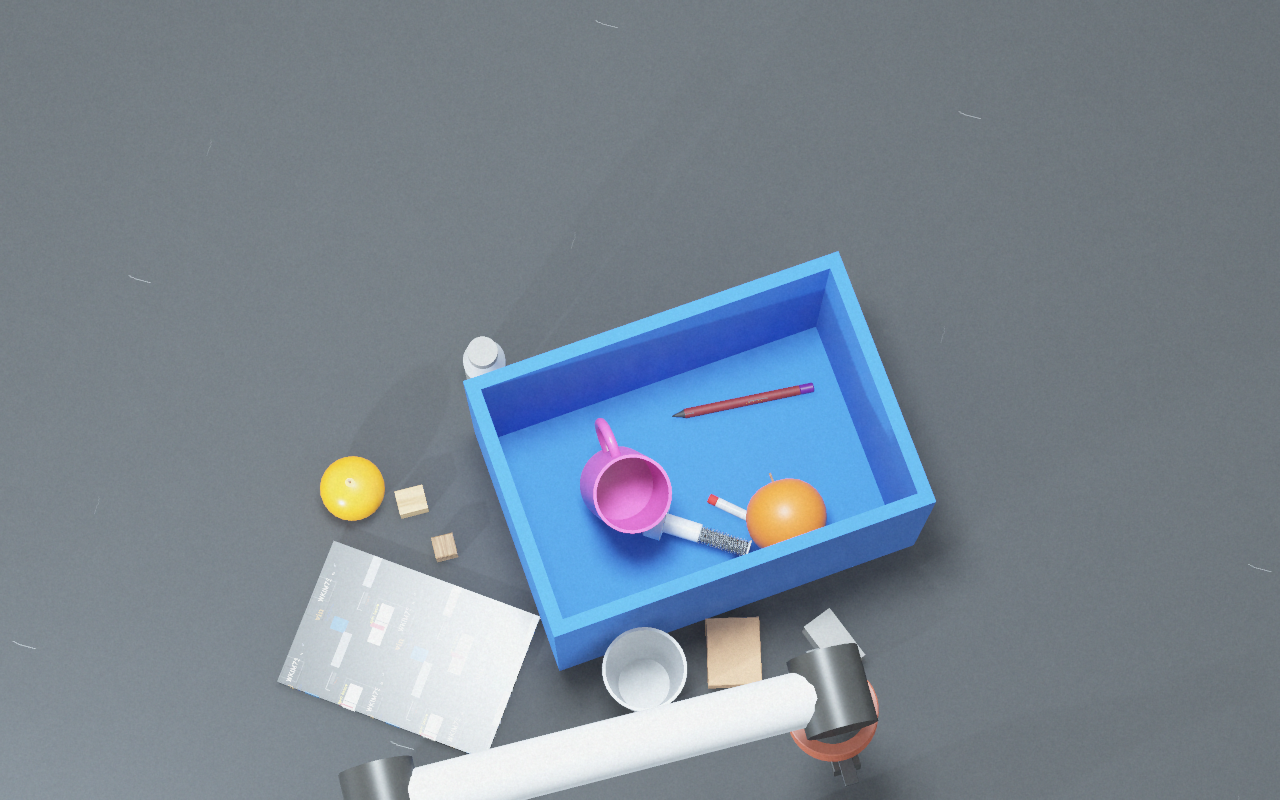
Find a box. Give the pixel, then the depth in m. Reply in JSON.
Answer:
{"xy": [733, 651], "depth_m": 2.883}

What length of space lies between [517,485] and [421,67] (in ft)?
1.51

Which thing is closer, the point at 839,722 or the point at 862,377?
the point at 839,722

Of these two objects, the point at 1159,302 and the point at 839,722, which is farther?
the point at 1159,302

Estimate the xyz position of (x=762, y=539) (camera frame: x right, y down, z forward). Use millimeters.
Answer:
(121, 138, 2861)

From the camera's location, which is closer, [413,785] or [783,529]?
[413,785]

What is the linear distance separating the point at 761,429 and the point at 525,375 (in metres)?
0.32

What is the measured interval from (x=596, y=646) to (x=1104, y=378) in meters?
0.60

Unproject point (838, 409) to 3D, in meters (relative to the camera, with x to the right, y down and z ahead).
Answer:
(0.203, 0.010, 2.961)

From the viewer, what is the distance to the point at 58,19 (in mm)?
3060

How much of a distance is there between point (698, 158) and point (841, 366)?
0.29 meters

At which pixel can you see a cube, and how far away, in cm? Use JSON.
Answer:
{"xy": [444, 547], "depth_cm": 290.7}

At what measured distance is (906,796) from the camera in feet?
9.43

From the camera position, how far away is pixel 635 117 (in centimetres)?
303.7

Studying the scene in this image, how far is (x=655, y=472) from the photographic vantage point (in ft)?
9.39

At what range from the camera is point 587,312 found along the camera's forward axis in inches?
117.61

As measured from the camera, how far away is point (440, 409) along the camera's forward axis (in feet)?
9.72

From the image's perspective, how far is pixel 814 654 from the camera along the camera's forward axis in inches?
98.09

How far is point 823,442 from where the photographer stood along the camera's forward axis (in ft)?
9.69
